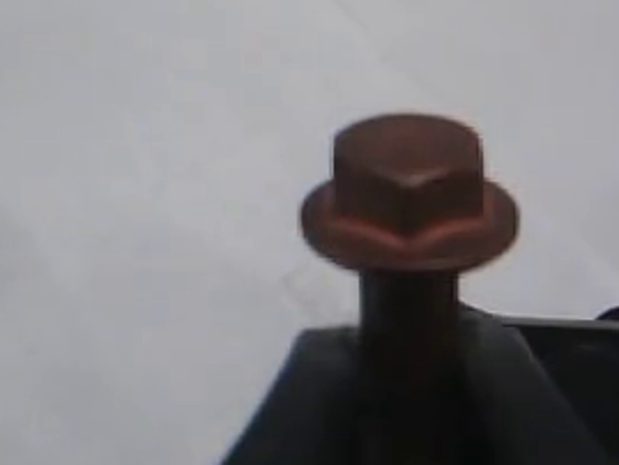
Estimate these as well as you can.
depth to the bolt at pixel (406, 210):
9.8 cm
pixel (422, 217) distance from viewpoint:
9.9 cm
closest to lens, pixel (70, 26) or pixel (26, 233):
Pixel (26, 233)
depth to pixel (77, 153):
49.7 cm
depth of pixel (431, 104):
65.7 cm
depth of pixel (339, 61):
65.5 cm
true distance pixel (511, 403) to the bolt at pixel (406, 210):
1.9 cm
